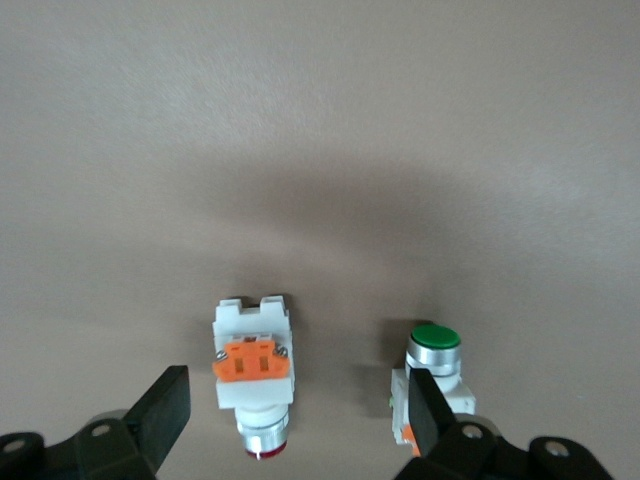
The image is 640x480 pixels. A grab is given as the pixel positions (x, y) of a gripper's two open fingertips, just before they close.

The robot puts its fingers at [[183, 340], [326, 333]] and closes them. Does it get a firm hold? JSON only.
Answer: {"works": true}

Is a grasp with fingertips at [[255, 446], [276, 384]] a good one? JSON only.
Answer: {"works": false, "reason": "finger_hits_object"}

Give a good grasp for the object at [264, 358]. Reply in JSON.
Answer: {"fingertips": [[205, 372], [313, 365]]}

